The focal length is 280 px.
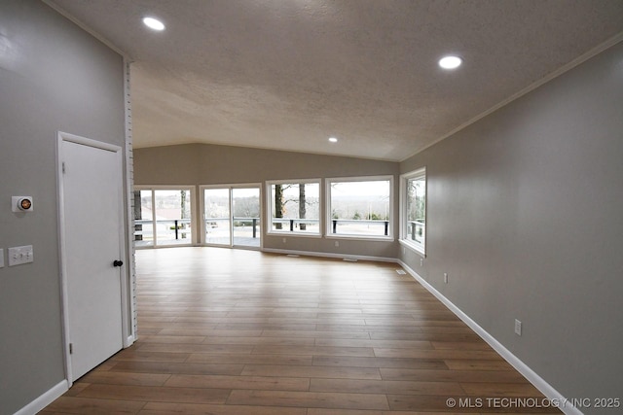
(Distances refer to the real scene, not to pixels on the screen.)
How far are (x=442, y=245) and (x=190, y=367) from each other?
3.45 metres

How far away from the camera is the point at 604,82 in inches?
64.3

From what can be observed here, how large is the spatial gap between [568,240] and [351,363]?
6.20 ft

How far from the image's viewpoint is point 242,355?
8.52ft

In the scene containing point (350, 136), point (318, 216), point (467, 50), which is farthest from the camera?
point (318, 216)

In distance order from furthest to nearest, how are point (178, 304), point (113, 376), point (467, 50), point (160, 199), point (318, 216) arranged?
point (160, 199) → point (318, 216) → point (178, 304) → point (113, 376) → point (467, 50)

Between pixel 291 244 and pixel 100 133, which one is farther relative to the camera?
pixel 291 244

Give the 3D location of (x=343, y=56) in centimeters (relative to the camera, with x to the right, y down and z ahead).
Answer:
(25, -117, 215)

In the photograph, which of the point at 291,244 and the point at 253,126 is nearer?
the point at 253,126

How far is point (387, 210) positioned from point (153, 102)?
17.3 ft

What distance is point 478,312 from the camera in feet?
9.86

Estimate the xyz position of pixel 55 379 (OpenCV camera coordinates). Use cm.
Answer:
(-188, 127, 204)

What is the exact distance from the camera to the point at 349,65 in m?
2.27

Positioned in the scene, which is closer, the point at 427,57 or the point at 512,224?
the point at 427,57

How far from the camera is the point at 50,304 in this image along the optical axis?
6.54 ft

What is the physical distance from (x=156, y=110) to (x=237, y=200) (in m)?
4.12

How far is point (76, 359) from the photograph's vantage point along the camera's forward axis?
2209 millimetres

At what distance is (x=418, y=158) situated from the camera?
525cm

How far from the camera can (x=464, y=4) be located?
143 cm

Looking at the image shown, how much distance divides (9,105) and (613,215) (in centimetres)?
367

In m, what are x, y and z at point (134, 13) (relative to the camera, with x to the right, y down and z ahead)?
(-1.29, -1.42, 2.02)

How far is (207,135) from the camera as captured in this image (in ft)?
23.6

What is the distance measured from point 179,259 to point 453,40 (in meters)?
7.20
